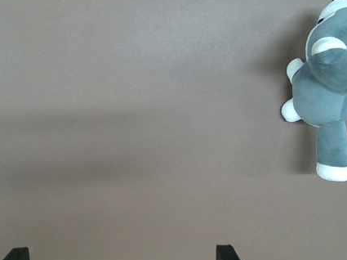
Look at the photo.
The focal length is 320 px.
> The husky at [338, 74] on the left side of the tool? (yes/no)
No.
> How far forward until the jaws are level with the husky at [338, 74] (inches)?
11.0 in.
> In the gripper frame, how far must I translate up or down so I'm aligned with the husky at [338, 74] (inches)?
4.5 in up.
